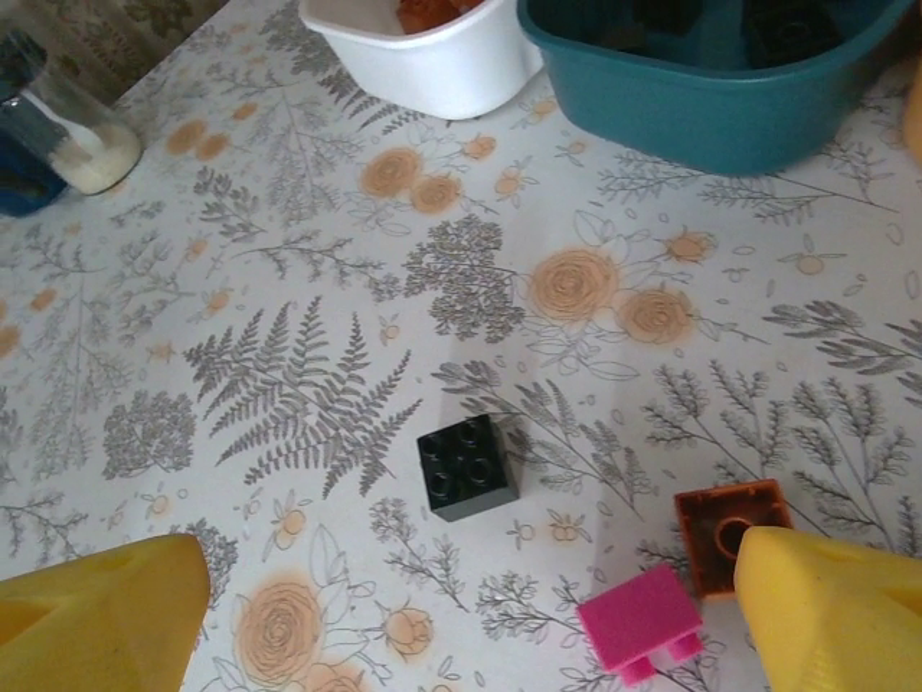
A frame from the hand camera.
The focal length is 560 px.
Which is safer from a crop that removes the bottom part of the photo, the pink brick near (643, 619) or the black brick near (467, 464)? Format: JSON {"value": "the black brick"}
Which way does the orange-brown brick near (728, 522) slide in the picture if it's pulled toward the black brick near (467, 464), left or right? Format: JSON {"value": "left"}
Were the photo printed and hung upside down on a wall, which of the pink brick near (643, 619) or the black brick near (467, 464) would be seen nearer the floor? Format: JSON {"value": "the black brick"}
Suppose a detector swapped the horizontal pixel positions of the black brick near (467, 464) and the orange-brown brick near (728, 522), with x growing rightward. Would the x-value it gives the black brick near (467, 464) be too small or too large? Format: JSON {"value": "too large"}
